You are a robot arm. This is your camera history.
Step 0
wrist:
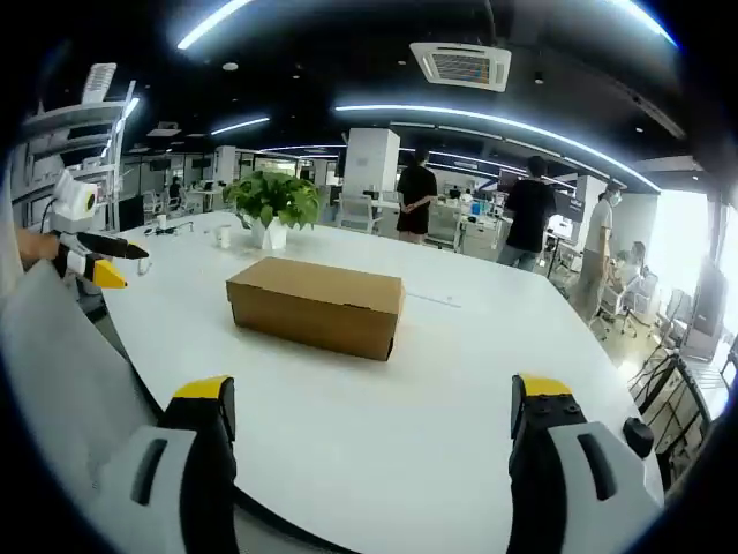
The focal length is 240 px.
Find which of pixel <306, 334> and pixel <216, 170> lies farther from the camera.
Pixel <216, 170>.
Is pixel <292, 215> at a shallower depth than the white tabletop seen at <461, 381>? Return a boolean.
False
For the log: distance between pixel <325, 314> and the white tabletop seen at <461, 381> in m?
0.240 m.
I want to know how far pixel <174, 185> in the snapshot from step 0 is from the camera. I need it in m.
4.444 m.
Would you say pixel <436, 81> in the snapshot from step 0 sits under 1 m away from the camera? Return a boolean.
False
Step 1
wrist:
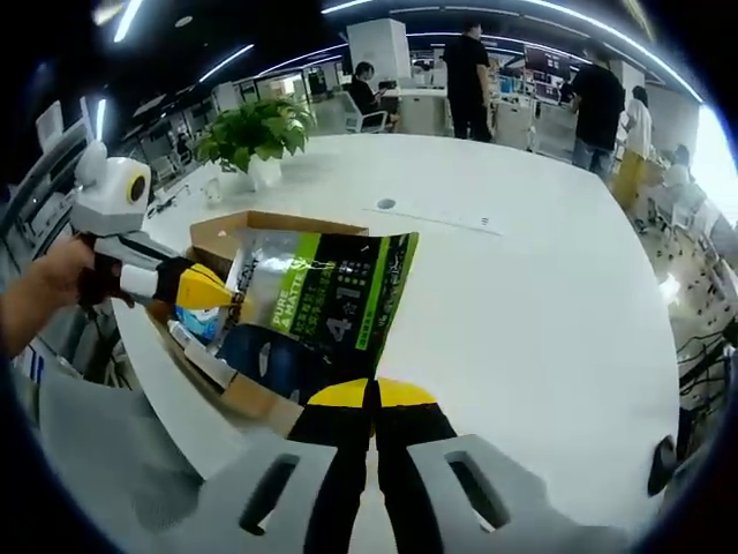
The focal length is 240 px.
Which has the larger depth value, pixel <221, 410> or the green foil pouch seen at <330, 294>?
Pixel <221, 410>.
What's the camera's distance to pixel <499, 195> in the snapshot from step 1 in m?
0.498 m.
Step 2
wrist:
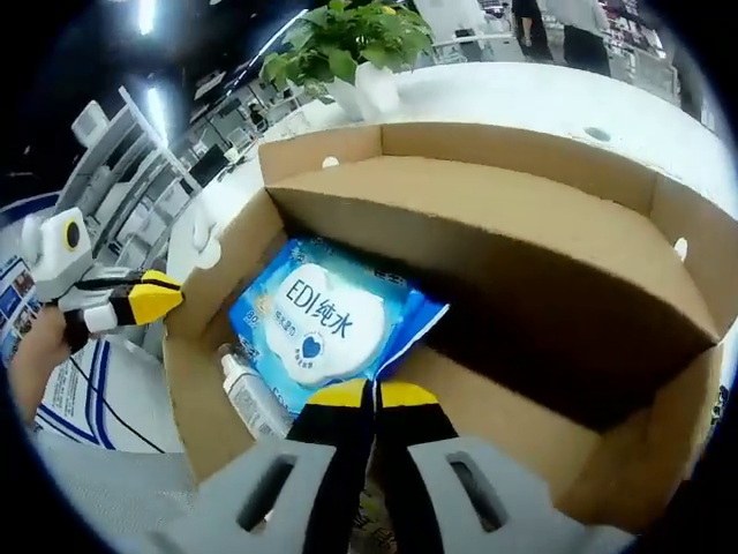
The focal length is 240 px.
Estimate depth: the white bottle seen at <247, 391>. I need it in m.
0.138 m.
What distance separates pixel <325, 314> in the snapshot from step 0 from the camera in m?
0.362 m.
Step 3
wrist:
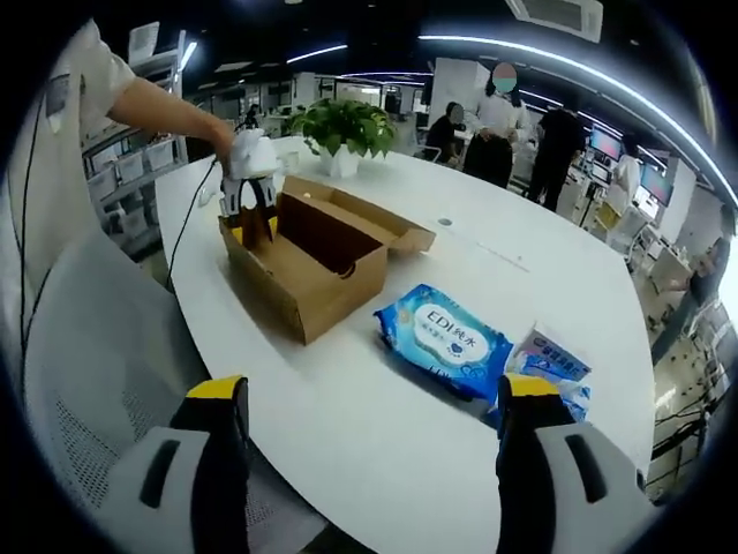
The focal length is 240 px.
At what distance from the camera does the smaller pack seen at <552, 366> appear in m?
0.219 m.
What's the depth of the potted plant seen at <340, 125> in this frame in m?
0.676 m.
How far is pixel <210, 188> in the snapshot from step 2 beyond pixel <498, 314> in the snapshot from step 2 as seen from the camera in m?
0.888 m.
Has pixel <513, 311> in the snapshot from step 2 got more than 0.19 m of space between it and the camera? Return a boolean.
False
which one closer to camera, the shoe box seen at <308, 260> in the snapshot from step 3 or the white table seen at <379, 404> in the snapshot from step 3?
The white table.
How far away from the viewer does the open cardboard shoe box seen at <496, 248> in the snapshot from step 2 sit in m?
0.074 m.
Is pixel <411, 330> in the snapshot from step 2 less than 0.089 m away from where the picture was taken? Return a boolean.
False
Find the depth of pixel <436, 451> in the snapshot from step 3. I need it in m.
0.204 m.
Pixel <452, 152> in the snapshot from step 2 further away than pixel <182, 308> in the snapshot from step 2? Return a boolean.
True
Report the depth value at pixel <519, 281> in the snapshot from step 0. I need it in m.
0.865 m.
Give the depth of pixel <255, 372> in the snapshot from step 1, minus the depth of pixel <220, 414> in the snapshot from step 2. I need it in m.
0.031 m.
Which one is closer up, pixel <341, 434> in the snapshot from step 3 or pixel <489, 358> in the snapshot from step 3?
Pixel <341, 434> in the snapshot from step 3.
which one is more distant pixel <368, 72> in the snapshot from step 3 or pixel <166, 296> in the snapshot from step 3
Pixel <368, 72> in the snapshot from step 3.
